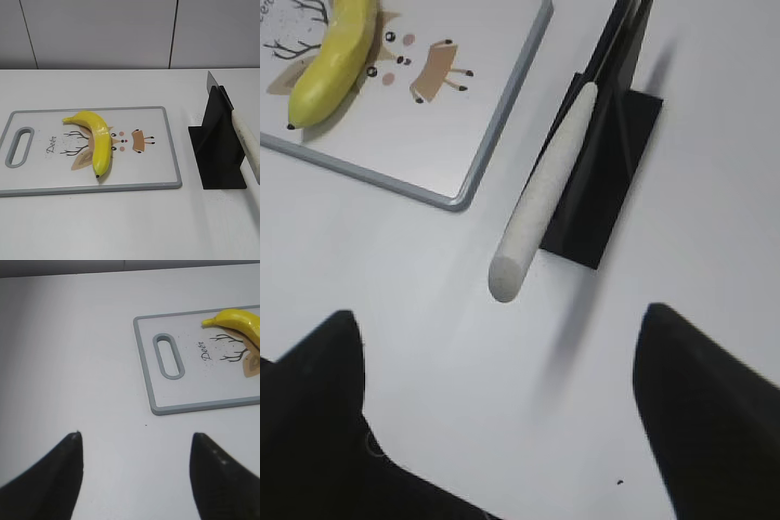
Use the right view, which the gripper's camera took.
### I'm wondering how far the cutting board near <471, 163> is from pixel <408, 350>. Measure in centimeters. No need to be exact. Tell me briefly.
My estimate is 16 centimeters.

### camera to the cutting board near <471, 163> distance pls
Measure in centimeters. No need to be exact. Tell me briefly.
The camera is 43 centimeters from the cutting board near <471, 163>.

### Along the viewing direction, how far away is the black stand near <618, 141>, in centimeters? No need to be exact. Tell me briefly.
37 centimeters or so.

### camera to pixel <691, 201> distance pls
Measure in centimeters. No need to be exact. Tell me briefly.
Around 42 centimeters.

